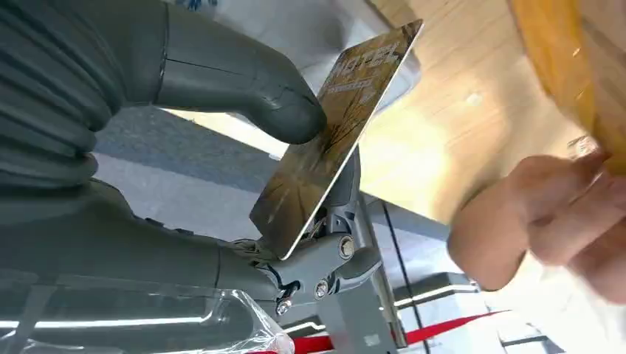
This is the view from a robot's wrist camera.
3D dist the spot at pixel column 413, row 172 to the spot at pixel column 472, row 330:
502.7 centimetres
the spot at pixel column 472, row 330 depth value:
439.5 centimetres
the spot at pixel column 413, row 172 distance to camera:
34.0 centimetres
